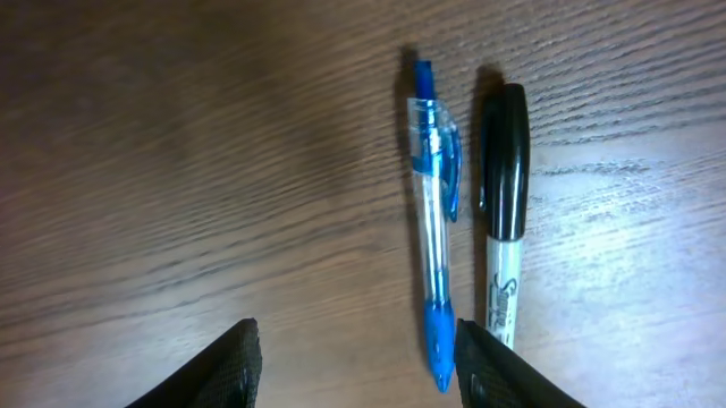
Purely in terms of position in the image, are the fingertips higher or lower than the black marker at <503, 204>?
The fingertips are lower in the image.
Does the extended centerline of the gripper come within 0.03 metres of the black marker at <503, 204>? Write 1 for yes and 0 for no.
0
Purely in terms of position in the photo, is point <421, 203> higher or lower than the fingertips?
Point <421, 203> is higher in the photo.
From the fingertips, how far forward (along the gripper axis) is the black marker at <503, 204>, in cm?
Around 3.7 centimetres to go.
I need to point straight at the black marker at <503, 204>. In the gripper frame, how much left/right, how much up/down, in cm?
It's 4.7 centimetres right and 2.1 centimetres up.
